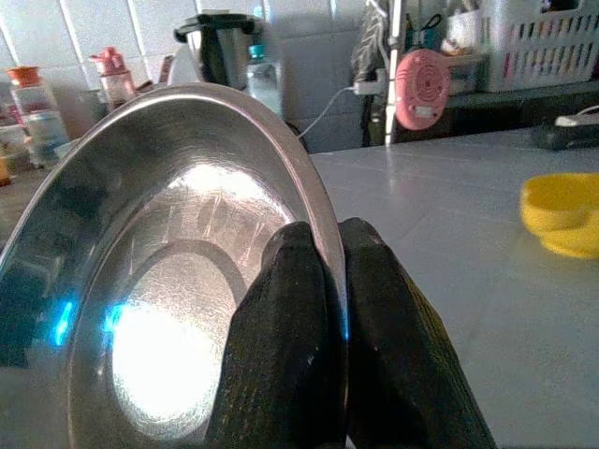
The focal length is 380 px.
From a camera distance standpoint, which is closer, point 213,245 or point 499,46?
point 213,245

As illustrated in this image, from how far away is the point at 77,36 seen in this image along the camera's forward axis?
41.77 inches

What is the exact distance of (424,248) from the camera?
1.299 feet

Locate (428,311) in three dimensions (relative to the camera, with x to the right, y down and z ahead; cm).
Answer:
(2.2, 1.6, 6.6)

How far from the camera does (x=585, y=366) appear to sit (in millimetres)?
238

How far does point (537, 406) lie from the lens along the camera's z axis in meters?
0.215

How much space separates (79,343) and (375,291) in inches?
5.97

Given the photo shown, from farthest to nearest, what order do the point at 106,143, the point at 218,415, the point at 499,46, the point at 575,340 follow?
the point at 499,46 > the point at 575,340 > the point at 106,143 > the point at 218,415

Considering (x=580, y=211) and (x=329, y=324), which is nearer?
(x=329, y=324)

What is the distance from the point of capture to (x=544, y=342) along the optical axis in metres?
0.258

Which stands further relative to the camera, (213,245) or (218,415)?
(213,245)

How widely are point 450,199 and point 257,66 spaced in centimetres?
48.3

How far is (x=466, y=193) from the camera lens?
20.49 inches

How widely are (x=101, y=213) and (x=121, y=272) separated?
27 mm

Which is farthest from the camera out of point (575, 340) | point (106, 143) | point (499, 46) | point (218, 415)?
point (499, 46)

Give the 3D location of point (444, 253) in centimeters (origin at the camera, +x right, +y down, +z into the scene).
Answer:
(14.3, 3.2, 38.1)

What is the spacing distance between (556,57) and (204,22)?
0.745m

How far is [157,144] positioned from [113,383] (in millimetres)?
98

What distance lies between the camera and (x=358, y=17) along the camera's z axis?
3.504 ft

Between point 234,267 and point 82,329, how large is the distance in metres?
0.083

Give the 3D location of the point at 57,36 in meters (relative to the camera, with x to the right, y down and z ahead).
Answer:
(-0.690, -0.523, 1.059)

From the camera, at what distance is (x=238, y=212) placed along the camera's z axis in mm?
141

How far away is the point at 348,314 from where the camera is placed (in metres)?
0.068
